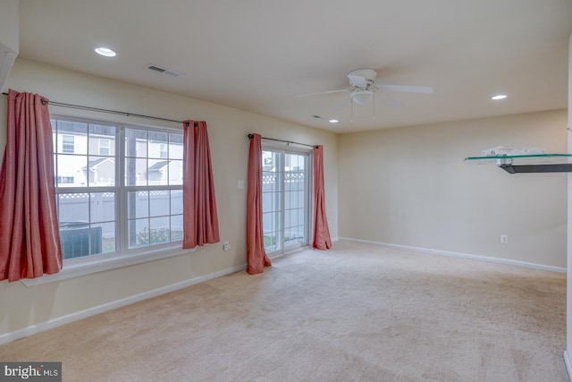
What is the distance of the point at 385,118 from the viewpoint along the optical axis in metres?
5.14

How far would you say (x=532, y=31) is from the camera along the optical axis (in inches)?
86.2

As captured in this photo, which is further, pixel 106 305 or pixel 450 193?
pixel 450 193

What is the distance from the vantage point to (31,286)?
2.76 m

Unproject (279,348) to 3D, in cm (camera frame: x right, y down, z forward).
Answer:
(-6, 131, 252)

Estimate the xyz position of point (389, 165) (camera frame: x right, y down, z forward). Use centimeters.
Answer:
(209, -51, 615)

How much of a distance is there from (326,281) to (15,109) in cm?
381

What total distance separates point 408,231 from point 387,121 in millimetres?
2189

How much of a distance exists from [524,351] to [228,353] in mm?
2404

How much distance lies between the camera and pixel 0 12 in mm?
1474

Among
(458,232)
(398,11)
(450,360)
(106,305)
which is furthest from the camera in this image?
(458,232)

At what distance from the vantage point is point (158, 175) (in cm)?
377

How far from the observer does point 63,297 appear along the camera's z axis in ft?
9.67

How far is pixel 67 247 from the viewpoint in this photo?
305 centimetres

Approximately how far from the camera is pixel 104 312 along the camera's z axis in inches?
125

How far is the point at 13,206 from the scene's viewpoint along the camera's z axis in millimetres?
2574

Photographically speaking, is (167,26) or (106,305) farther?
(106,305)

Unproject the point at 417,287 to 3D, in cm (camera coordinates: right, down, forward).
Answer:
(170, 124, 391)

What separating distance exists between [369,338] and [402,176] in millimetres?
4000

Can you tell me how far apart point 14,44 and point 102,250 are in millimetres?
2323

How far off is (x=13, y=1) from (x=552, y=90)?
4.97 meters

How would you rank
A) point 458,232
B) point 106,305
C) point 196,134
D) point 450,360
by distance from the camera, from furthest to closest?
1. point 458,232
2. point 196,134
3. point 106,305
4. point 450,360

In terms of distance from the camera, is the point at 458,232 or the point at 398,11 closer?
the point at 398,11
